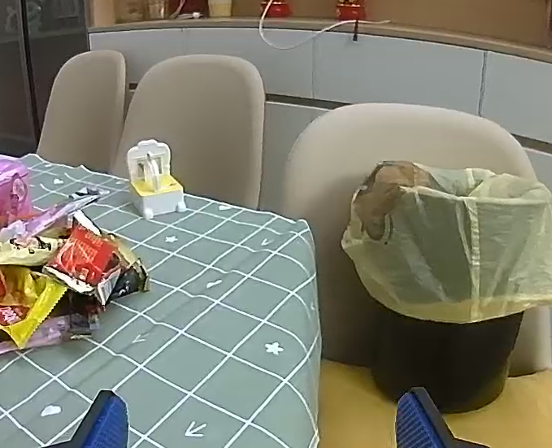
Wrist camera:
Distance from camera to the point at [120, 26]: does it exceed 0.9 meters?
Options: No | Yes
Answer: Yes
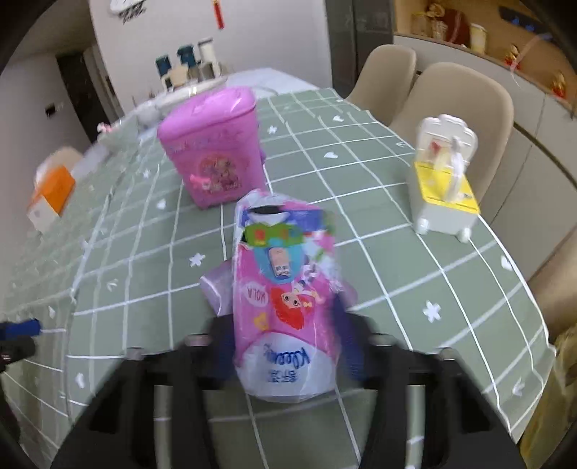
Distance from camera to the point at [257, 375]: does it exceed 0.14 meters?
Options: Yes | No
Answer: No
